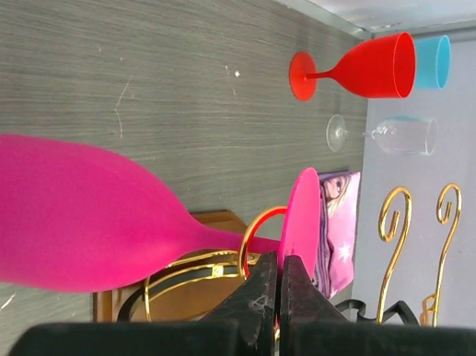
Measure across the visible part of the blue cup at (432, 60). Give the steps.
Actual size ≈ 8.0 cm
Opposite edges: (432, 37), (432, 88)
Apparent size = 88 − 37 = 51 px
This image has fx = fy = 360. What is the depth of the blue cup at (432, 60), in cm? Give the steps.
Depth = focal length × actual size / apparent size = 360 × 8.0 / 51 = 56.5 cm
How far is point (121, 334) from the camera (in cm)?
3.4
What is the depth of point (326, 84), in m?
0.634
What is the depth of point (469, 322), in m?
0.779
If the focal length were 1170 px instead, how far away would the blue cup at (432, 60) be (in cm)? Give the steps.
Depth = focal length × actual size / apparent size = 1170 × 8.0 / 51 = 183.5 cm
